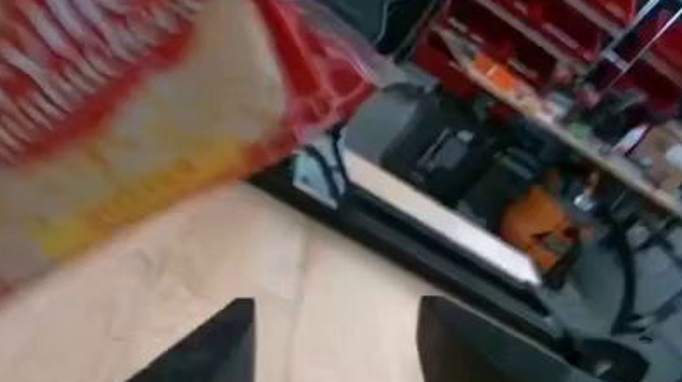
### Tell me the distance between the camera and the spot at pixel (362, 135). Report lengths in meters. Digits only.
3.2

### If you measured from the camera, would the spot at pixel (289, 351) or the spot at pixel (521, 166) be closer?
spot at pixel (289, 351)

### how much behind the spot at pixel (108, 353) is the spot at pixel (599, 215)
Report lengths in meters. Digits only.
2.9

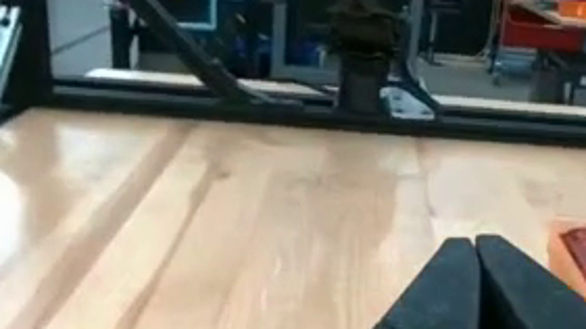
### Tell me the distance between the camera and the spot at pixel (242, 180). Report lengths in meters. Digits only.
0.6

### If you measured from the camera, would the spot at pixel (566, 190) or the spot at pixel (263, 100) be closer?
spot at pixel (566, 190)

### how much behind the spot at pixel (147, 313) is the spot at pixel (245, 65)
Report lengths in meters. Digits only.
2.5

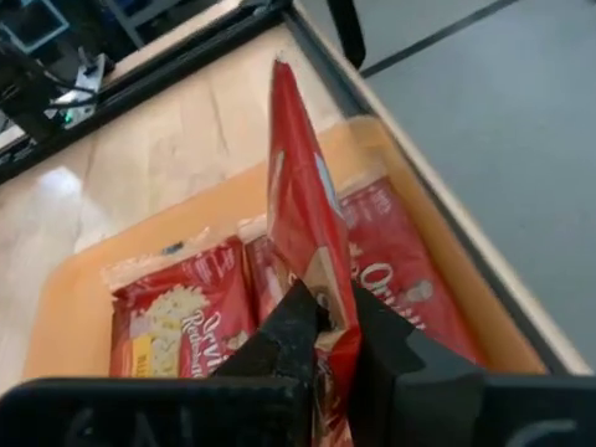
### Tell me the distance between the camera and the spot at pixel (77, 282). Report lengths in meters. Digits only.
0.4

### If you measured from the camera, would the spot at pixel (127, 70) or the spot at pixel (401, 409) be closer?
spot at pixel (401, 409)

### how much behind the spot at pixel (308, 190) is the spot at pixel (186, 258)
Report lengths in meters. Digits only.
0.2

